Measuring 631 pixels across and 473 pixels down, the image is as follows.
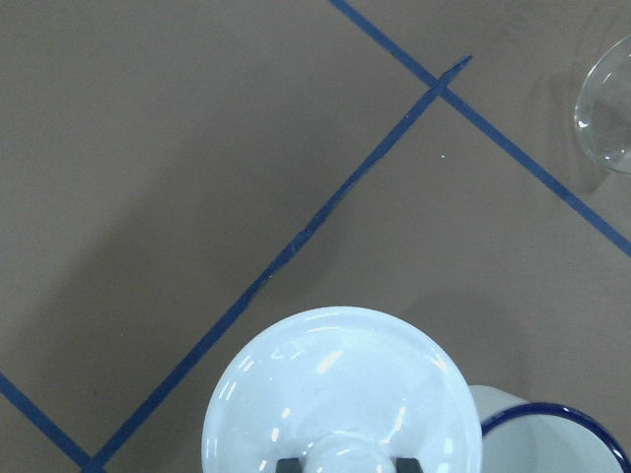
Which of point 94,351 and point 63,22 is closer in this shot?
point 94,351

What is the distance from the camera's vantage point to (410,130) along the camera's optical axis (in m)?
0.368

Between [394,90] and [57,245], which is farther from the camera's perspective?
[394,90]

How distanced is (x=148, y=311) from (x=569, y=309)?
1.054ft

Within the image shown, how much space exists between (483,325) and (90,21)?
0.397m

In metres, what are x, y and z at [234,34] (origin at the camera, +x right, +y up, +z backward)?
(-0.066, 0.166, -0.374)

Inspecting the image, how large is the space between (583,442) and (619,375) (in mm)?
129

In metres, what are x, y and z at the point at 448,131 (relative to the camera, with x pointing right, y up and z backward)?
(0.107, 0.086, -0.369)

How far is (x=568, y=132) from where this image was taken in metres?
0.373

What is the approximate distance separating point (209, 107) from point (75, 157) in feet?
0.361

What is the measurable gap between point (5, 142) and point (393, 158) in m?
0.304

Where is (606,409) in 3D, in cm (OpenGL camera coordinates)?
(22.1, -13.0, -34.5)

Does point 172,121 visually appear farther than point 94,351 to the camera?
Yes

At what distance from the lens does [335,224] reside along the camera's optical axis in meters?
0.355

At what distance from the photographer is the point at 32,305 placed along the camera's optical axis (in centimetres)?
33.7

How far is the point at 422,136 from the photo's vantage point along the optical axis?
0.367 m

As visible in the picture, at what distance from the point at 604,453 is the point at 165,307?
0.292 metres

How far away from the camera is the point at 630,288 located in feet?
1.174

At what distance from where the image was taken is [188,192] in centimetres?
35.4

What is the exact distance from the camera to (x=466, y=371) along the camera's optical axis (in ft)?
1.132

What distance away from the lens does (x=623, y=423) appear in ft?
1.129
